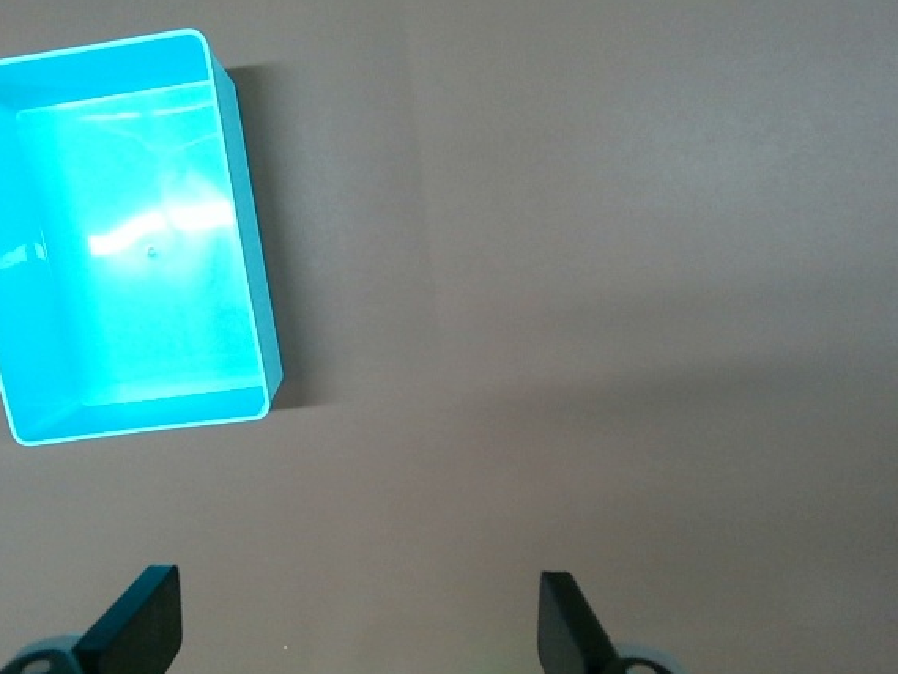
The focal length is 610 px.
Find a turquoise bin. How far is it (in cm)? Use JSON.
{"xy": [95, 159], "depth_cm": 59.5}
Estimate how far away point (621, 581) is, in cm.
66.7
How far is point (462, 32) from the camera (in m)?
0.56
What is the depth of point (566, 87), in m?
0.57
